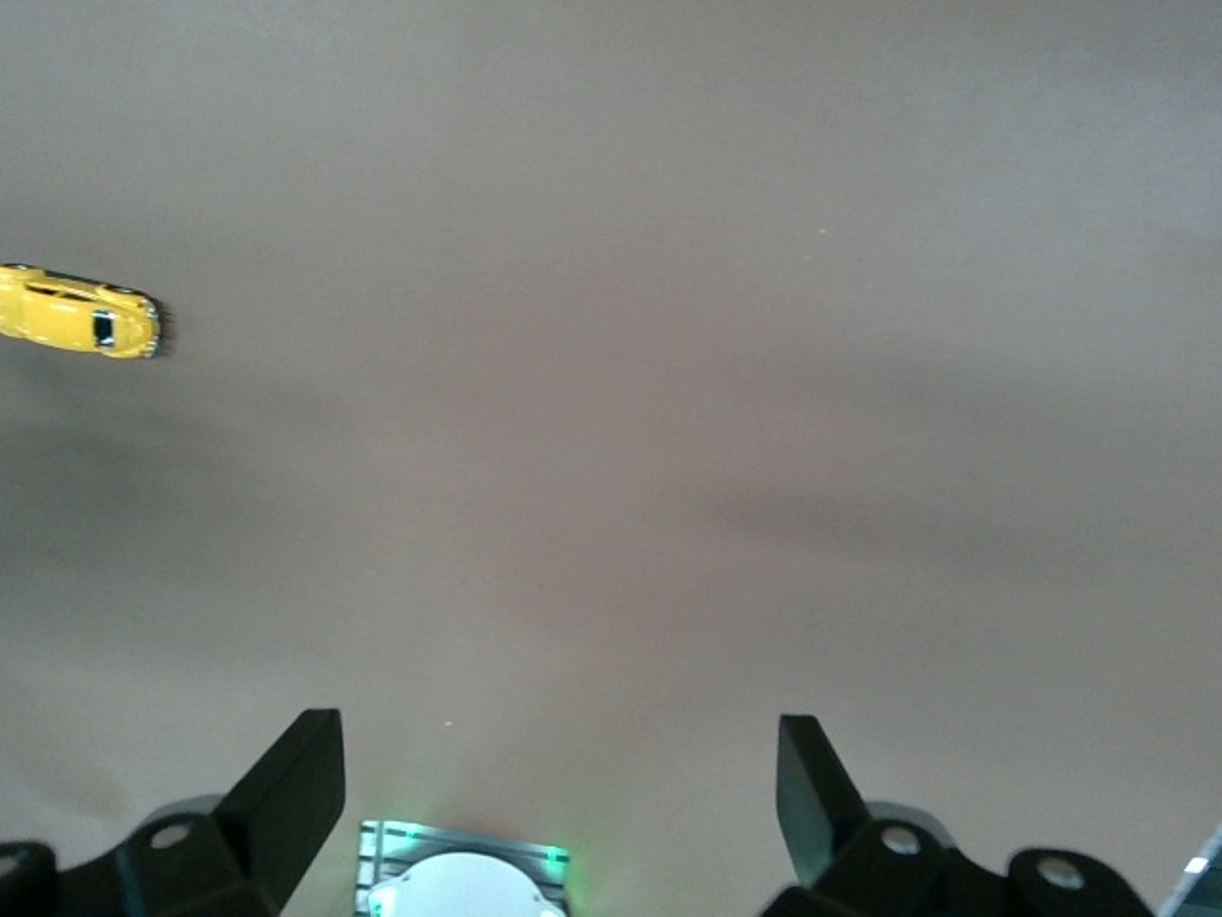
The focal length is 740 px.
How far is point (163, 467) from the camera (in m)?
0.55
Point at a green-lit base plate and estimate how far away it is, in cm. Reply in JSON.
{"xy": [400, 843], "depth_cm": 69.2}
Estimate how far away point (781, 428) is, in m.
0.53
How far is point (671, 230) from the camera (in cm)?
48.2
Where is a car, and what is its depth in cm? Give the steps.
Position in the image: (81, 314)
Endpoints: (70, 349), (86, 279)
Apparent size = √((86 − 70)² + (349 − 279)²) = 72 px
True size ≈ 4.9 cm
Distance = focal length × true size ÷ apparent size = 740 × 4.9 ÷ 72 = 50.4 cm
